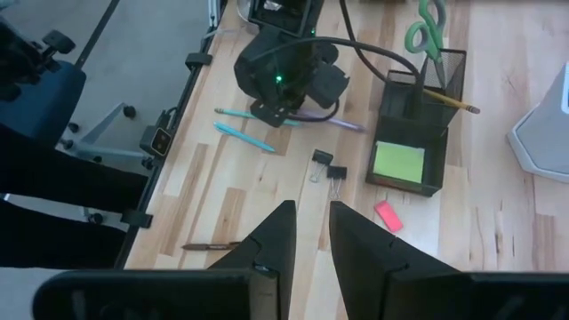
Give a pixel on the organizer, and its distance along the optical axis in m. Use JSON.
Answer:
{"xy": [416, 133], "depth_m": 0.468}

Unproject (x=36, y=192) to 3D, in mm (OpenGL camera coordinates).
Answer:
(-714, -88, -819)

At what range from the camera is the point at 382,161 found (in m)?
0.486

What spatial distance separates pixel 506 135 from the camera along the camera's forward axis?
474mm

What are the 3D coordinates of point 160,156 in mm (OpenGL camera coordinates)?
(-237, 10, -550)

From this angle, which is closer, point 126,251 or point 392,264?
point 392,264

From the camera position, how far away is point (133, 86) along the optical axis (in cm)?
179.1

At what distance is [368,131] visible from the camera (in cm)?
51.7

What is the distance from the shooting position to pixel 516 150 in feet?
1.488

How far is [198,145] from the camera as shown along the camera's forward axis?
561 millimetres

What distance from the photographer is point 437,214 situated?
0.448 metres

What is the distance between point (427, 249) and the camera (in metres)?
0.433

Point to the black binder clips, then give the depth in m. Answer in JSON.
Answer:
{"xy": [332, 171], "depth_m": 0.495}

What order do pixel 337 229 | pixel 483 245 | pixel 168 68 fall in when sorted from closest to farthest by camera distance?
1. pixel 337 229
2. pixel 483 245
3. pixel 168 68

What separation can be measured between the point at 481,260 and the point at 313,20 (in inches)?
16.03

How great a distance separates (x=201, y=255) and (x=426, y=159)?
16.03 inches

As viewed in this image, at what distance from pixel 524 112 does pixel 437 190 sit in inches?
9.02

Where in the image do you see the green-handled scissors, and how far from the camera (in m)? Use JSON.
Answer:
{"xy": [429, 26], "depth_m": 0.392}

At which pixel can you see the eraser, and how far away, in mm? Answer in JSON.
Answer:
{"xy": [389, 214], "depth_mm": 453}

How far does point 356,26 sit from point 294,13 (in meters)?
0.335

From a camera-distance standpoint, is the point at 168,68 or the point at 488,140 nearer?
the point at 488,140
